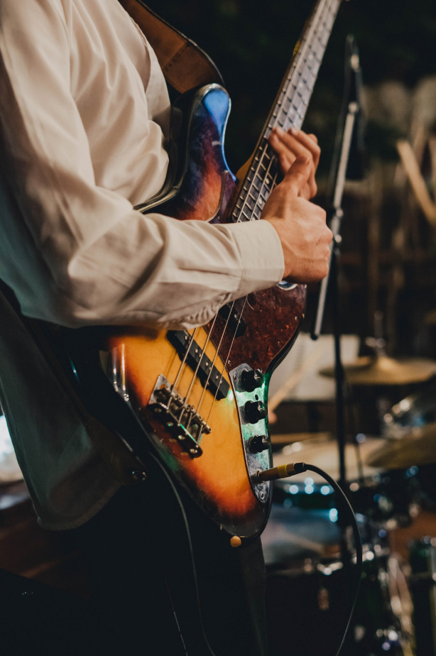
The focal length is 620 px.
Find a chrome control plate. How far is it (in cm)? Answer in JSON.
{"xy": [252, 429], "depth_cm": 72.1}
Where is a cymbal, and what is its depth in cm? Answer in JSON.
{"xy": [329, 458], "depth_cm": 165.5}
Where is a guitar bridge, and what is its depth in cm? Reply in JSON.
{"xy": [177, 417], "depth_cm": 62.3}
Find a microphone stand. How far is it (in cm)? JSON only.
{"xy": [332, 283], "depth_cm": 113.8}
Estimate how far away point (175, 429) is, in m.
0.616
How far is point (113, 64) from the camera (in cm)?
68.5
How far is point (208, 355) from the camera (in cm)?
69.6
